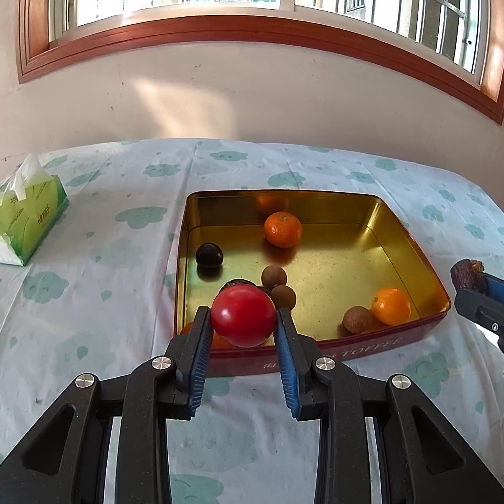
Estimate the camera's range to the red round fruit at pixel (241,312). (Unit: centimetres)
Answer: 10.3
For my lab report, what is the width of the red round fruit at pixel (241,312)? (Unit: centimetres)
Answer: 2.8
Any idea how far the orange at pixel (390,306) is from the red round fruit at pixel (241,312)? (Unit: centimetres)
Answer: 16.3
Given the green tissue pack and the orange at pixel (390,306), return the one farther from the camera.
Answer: green tissue pack
camera to the dark wrinkled fruit at pixel (209,255) distance pls
(Unit: centimetres)
Answer: 24.5
